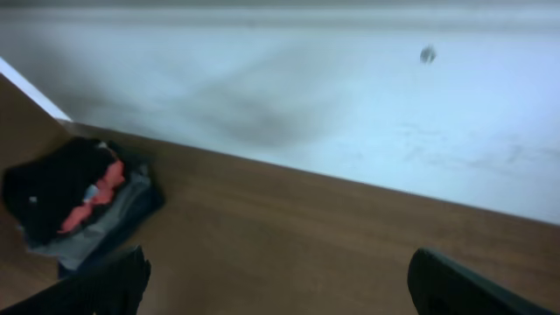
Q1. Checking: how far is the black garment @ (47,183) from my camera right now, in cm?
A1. The estimated depth of the black garment @ (47,183) from the camera is 59.8 cm.

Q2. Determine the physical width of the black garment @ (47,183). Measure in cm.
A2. The black garment @ (47,183) has a width of 22.0 cm.

